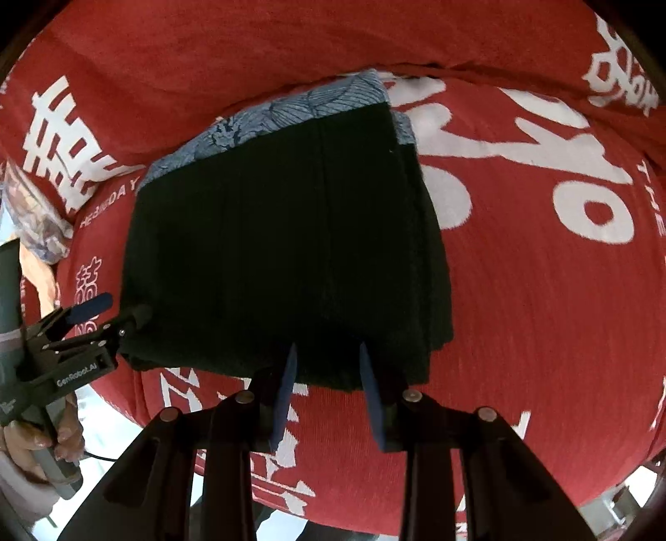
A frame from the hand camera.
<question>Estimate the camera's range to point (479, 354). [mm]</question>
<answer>152 millimeters</answer>
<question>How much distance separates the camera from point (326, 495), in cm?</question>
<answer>18.2 centimeters</answer>
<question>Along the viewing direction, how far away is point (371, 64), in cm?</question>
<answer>17.6 centimeters</answer>
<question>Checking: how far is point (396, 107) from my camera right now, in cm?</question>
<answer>19.3 centimeters</answer>
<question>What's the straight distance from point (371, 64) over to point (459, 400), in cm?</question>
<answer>29.9 centimeters</answer>
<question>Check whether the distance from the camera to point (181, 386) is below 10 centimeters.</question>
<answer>no</answer>
